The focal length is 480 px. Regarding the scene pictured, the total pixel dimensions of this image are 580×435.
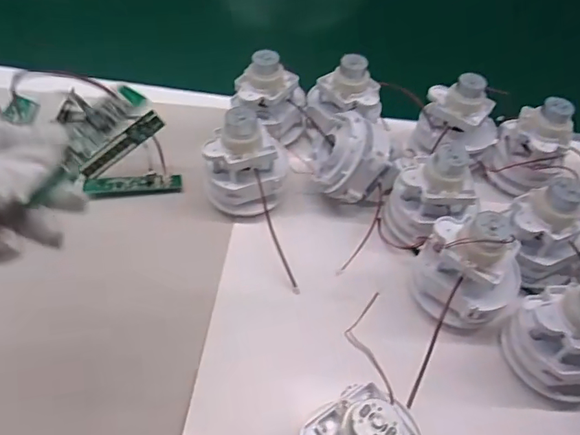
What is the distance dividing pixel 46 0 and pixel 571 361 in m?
1.476

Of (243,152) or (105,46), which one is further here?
(105,46)

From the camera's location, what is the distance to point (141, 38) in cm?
159.9

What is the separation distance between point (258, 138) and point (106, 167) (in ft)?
0.467

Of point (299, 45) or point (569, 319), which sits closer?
point (569, 319)

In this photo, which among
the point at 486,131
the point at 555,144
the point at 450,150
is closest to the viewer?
the point at 450,150

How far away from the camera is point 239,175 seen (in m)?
0.383

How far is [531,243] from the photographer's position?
36.3cm

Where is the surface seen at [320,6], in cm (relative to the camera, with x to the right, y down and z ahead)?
(11.9, -83.7, 191.0)

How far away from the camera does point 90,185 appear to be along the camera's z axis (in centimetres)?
41.9

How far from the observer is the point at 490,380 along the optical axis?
0.338 metres

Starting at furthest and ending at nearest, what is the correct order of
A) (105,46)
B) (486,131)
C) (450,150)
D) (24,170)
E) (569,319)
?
(105,46)
(486,131)
(450,150)
(569,319)
(24,170)

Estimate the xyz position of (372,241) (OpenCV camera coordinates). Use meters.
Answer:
(0.071, 0.020, 0.414)

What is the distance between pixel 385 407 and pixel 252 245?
0.603ft

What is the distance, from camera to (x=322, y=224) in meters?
0.412

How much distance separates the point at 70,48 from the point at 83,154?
4.564 ft

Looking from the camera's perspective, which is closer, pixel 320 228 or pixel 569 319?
pixel 569 319

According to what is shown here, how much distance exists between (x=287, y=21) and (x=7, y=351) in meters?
1.939

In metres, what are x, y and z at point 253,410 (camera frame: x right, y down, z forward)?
(-0.025, 0.131, 0.326)

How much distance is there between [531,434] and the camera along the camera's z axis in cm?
33.0

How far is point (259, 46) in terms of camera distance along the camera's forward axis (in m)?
2.077

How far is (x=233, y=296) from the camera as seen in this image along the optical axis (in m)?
0.358

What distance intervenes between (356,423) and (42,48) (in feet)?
4.791
